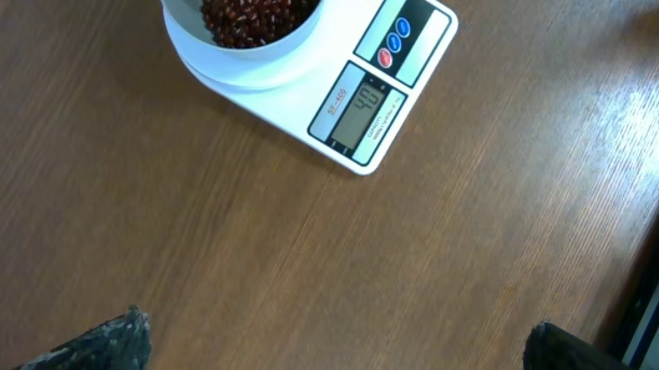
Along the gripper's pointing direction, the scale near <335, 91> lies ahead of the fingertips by 255 mm.
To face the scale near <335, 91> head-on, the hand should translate 6 mm to the left and 7 mm up.
